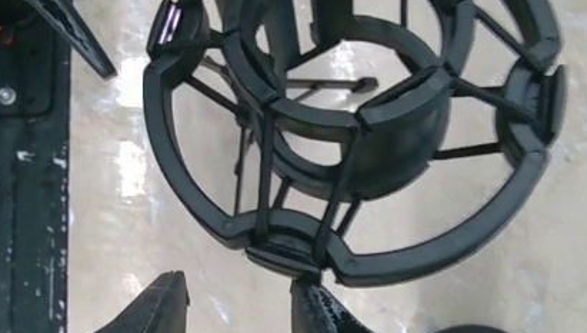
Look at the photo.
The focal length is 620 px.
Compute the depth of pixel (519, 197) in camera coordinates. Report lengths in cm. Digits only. 12.7
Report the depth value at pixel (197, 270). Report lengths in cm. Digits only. 46.2
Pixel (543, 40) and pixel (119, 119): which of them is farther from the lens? pixel (119, 119)
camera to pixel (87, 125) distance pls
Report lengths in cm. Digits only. 48.4
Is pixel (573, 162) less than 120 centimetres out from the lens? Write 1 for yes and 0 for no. 1
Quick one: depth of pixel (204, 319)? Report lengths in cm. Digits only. 45.6
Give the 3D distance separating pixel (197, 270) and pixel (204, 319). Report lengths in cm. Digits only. 3.7
